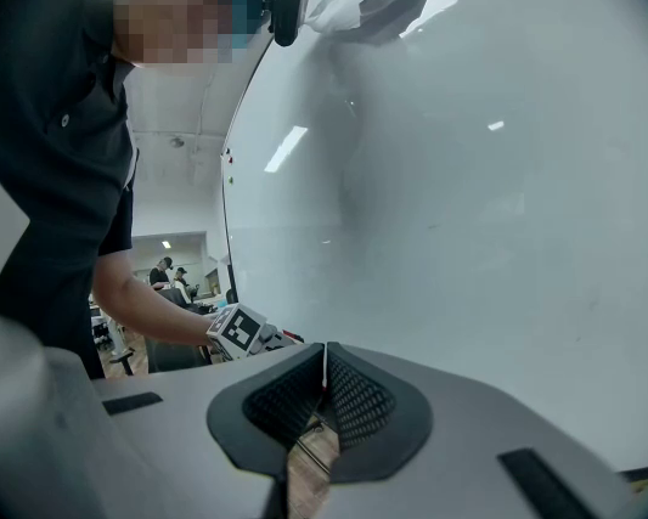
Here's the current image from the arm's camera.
- distant one of the spot at (240, 186), the spot at (298, 326): the spot at (240, 186)
- the spot at (265, 237) range from camera: 412mm
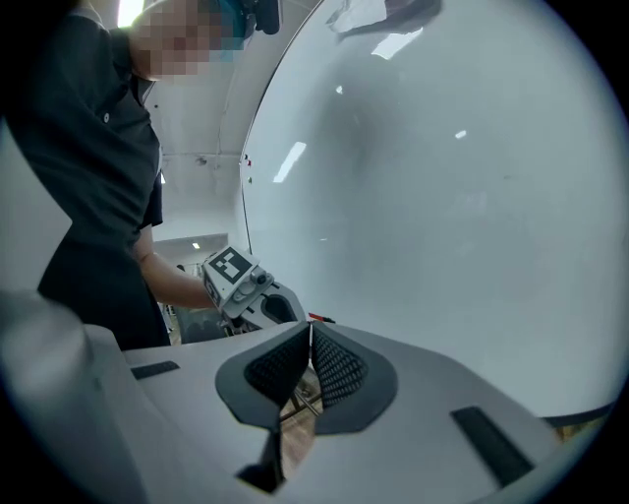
- distant one of the spot at (221, 182), the spot at (382, 263): the spot at (221, 182)
- the spot at (273, 314) range from camera: 249mm
